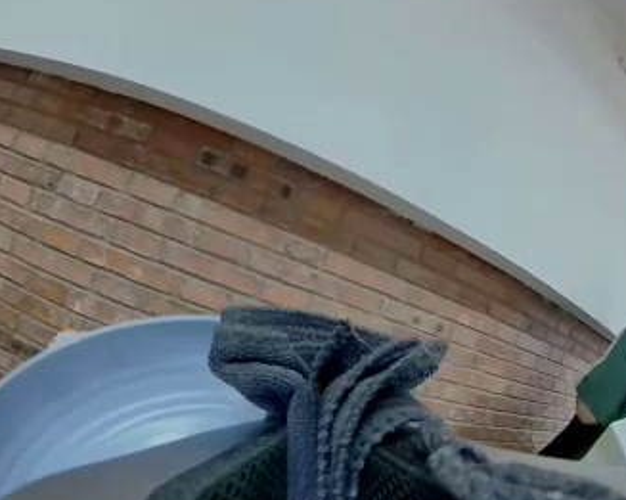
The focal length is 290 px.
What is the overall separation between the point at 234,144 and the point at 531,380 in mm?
1321

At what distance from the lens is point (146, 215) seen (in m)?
0.617

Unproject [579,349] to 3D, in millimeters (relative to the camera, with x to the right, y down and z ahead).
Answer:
(1244, 438, 1009)

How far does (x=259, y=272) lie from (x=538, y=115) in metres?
0.858

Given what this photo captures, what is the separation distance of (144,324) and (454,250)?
0.855 meters

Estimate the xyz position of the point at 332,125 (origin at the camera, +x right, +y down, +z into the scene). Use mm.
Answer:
(38, -251, 562)

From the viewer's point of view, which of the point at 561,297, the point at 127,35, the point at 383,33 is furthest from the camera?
the point at 561,297

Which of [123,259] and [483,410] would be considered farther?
[483,410]

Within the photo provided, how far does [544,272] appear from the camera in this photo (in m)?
0.717

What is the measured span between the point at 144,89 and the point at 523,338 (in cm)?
134.7

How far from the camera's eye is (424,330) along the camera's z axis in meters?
0.783

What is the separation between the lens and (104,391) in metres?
0.127

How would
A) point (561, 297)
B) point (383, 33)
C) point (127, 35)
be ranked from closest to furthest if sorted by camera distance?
point (127, 35)
point (383, 33)
point (561, 297)

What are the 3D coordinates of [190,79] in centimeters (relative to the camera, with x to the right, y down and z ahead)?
(-23.5, -33.3, 50.2)

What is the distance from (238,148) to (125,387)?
63.0 cm

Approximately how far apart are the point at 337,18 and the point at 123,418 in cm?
76.3

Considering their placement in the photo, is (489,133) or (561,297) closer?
(489,133)

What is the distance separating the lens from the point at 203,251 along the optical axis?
64.6cm

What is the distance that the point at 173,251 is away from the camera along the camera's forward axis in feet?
2.064

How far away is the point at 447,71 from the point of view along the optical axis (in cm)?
60.0

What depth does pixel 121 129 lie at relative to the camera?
606 mm

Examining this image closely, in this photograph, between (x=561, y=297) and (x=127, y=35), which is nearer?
(x=127, y=35)

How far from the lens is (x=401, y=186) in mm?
601
